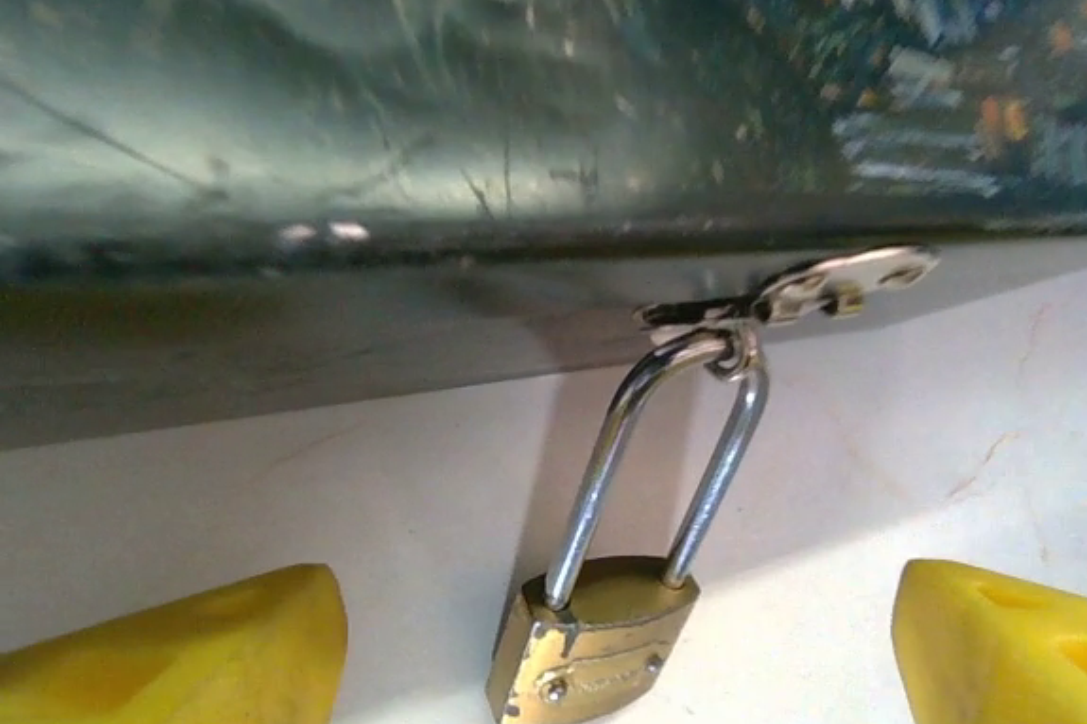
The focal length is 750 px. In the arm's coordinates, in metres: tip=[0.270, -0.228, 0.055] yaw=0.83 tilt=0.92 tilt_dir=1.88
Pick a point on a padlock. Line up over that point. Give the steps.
Padlock: pixel (590, 637)
Going straight down, the gripper lands at: (551, 596)
Gap right in the picture ≈ 0.007 m
Gap up in the picture ≈ -0.006 m
Picture right, in the arm's axes = (cos(yaw), sin(yaw)) = (cos(0.83), sin(0.83)) = (0.675, 0.738)
Picture up, in the arm's axes = (-sin(yaw), cos(yaw)) = (-0.738, 0.675)
Move = gap right * picture right + gap up * picture up = 0.007 * (0.675, 0.738) + (-0.006) * (-0.738, 0.675) = (0.009, 0.001) m
New position = tip + move = (0.270, -0.228) + (0.009, 0.001) = (0.279, -0.227) m
Distance to move = sqrt(0.009^2 + 0.001^2) = 0.009 m
Lined up already (within 0.02 m)? 0.009 < 0.02, so yes
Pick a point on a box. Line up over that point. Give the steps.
Box: pixel (475, 61)
Going straight down, the gripper lands at: (551, 596)
Gap right in the picture ≈ -0.039 m
Gap up in the picture ≈ 0.036 m
Picture right, in the arm's axes = (cos(yaw), sin(yaw)) = (cos(0.83), sin(0.83)) = (0.675, 0.738)
Picture up, in the arm's axes = (-sin(yaw), cos(yaw)) = (-0.738, 0.675)
Move = gap right * picture right + gap up * picture up = -0.039 * (0.675, 0.738) + 0.036 * (-0.738, 0.675) = (-0.053, -0.004) m
New position = tip + move = (0.270, -0.228) + (-0.053, -0.004) = (0.217, -0.232) m
Distance to move = sqrt((-0.053)^2 + (-0.004)^2) = 0.053 m
Lined up already (within 0.02 m)? 0.053 >= 0.02, so no
